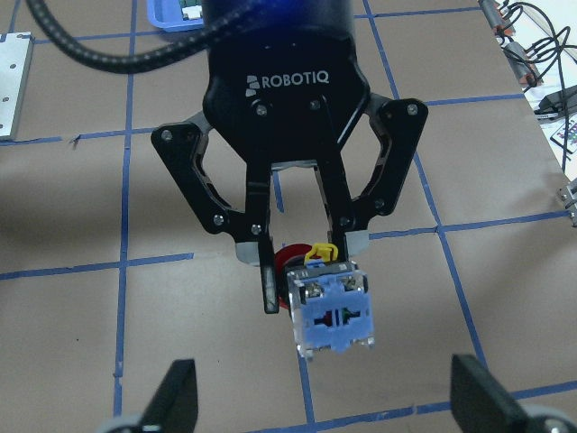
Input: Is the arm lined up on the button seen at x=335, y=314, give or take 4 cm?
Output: yes
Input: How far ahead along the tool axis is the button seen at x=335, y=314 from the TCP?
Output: about 20 mm
